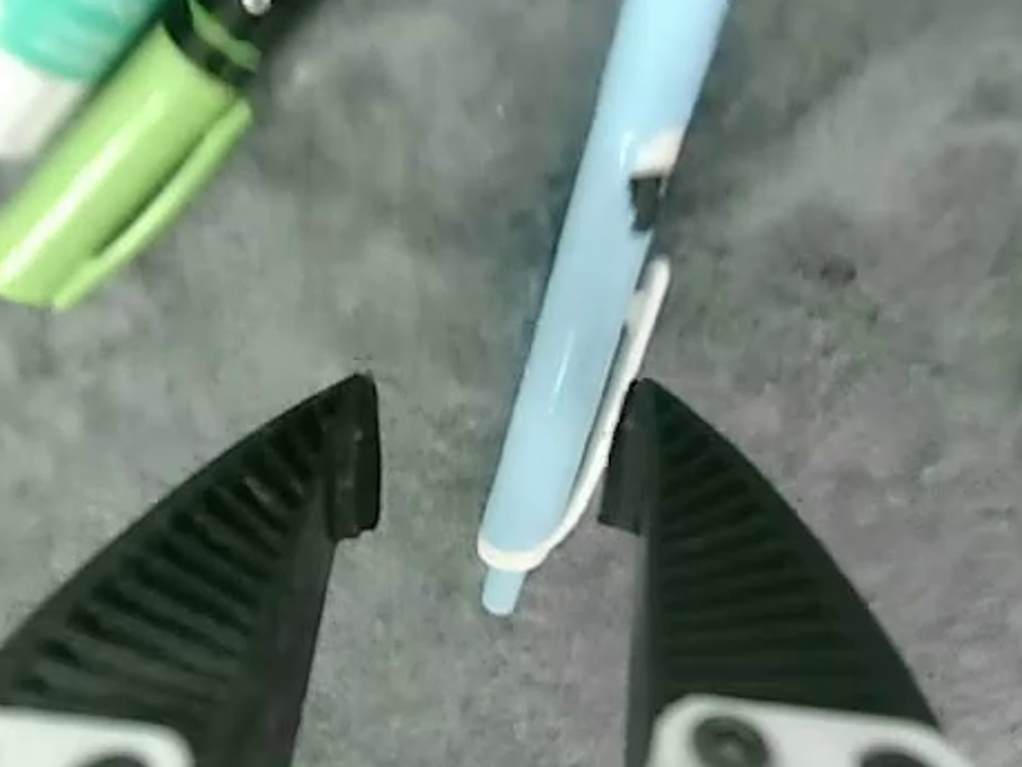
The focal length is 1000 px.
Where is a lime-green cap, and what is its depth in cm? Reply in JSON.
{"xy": [158, 132], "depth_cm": 11.4}
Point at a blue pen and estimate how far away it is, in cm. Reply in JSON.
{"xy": [607, 285], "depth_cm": 12.3}
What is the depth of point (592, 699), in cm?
16.3
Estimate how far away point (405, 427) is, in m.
0.143
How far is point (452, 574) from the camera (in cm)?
15.3
